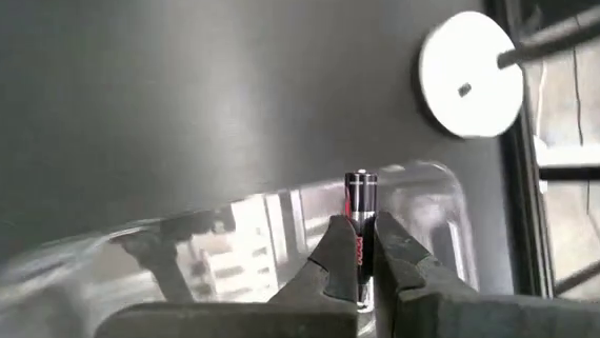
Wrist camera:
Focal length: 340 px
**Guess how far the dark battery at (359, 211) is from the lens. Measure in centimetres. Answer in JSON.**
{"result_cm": 10.4}

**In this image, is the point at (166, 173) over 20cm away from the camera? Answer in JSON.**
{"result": true}

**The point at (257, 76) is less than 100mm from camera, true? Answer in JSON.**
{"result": false}

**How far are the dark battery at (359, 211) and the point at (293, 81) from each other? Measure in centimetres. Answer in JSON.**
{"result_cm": 22.1}

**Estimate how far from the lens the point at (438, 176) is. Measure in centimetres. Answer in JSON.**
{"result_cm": 36.7}

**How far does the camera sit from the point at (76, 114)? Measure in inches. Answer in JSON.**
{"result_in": 9.5}

